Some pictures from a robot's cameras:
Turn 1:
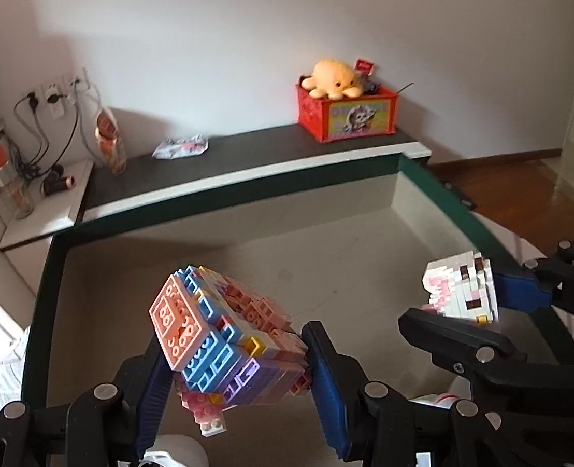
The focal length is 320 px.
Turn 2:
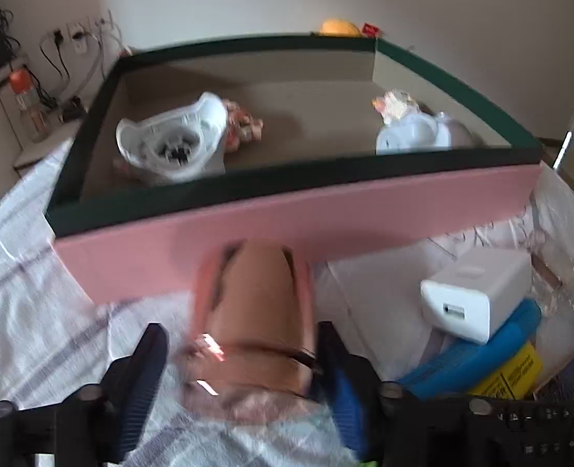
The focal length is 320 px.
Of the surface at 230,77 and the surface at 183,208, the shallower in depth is the surface at 183,208.
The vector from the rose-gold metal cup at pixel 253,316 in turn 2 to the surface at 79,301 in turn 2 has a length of 94 mm.
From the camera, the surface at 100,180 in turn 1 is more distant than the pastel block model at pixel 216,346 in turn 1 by 856 mm.
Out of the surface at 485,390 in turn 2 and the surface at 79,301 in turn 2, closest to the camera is the surface at 485,390 in turn 2.
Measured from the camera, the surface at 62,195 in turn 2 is 103 mm away.
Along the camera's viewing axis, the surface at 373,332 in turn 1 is 187 mm out.
